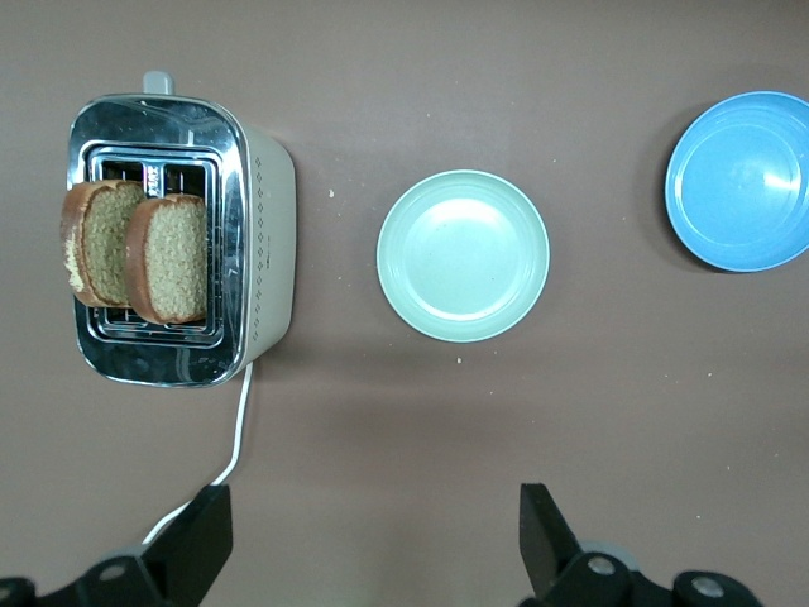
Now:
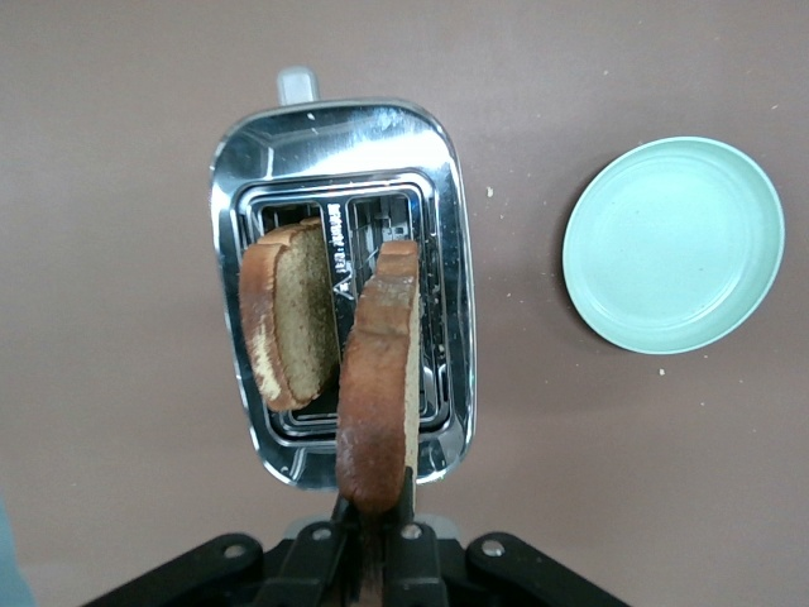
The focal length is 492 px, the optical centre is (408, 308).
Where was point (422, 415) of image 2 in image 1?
[203, 331]
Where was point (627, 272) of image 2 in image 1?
[433, 272]
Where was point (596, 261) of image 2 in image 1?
[408, 260]
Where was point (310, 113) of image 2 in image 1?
[143, 100]
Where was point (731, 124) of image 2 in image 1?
[522, 169]
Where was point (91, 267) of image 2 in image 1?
[7, 206]
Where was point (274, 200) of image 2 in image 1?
[113, 157]
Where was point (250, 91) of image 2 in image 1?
hidden
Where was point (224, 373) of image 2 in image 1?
hidden
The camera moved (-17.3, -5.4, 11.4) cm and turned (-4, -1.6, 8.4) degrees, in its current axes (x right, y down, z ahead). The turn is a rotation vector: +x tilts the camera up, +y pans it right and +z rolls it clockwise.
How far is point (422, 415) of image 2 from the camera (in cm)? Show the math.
Match in image 1: (203, 331)
Lens distortion: small
Corrected for the turn = (203, 331) rotated by (4, 1.6, -8.4) degrees = (222, 325)
Disparity in x = 222 - 422 = -200 px
Pixels from centre = 222 - 408 = -186 px
Depth = (focal length × move right - pixels from centre × move ahead) / disparity = (492 × (-17.3) - (-186) × 11.4) / (-200) = (-8511.6 - (-2120.4)) / (-200) = -6391.2 / (-200) = 32.0 cm
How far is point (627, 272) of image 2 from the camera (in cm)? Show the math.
Match in image 1: (433, 272)
Lens distortion: small
Corrected for the turn = (433, 272) rotated by (4, 1.6, -8.4) degrees = (439, 233)
Disparity in x = 439 - 627 = -188 px
Pixels from centre = 439 - 408 = 31 px
Depth = (focal length × move right - pixels from centre × move ahead) / disparity = (492 × (-17.3) - 31 × 11.4) / (-188) = (-8511.6 - 353.4) / (-188) = -8865 / (-188) = 47.2 cm
